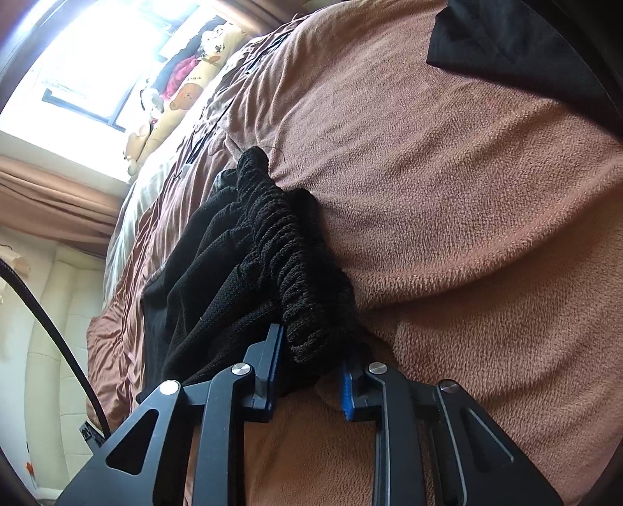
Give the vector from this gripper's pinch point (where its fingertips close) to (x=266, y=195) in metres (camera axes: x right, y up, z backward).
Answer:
(-0.029, 0.081, -0.023)

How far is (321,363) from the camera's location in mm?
99

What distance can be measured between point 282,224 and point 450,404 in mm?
118

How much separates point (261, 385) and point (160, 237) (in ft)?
1.495

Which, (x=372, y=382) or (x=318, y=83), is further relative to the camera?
(x=318, y=83)

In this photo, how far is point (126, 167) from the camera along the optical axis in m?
1.147

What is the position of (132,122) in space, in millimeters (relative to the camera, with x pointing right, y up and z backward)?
(-1123, 892, -1047)

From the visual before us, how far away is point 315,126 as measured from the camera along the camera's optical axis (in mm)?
215

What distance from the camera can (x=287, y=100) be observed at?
261 millimetres

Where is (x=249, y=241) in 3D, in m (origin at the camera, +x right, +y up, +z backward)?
(-0.039, 0.014, -0.155)

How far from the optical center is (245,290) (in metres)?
0.138

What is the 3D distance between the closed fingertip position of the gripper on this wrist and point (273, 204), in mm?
77

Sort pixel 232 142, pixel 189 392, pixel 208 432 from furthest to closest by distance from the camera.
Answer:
pixel 232 142 > pixel 189 392 > pixel 208 432

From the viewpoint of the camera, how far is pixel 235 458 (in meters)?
0.043

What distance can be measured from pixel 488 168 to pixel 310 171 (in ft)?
0.478

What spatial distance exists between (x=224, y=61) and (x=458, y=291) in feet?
5.029

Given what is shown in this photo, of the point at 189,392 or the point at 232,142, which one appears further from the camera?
the point at 232,142

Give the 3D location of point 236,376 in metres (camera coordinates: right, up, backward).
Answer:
(-0.025, -0.039, -0.076)

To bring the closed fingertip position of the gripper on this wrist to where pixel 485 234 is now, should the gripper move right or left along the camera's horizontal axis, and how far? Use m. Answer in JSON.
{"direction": "right", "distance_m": 0.071}

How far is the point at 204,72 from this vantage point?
960mm

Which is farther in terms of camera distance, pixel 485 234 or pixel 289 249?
pixel 289 249

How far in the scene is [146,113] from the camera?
3.513 feet

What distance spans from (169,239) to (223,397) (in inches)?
16.42

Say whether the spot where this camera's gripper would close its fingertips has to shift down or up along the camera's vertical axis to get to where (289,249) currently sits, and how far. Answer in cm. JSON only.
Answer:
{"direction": "up", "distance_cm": 4.4}

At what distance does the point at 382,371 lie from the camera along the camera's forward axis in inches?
3.11

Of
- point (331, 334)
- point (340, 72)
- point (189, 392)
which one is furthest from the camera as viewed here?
point (340, 72)

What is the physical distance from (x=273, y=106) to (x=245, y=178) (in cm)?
17.5
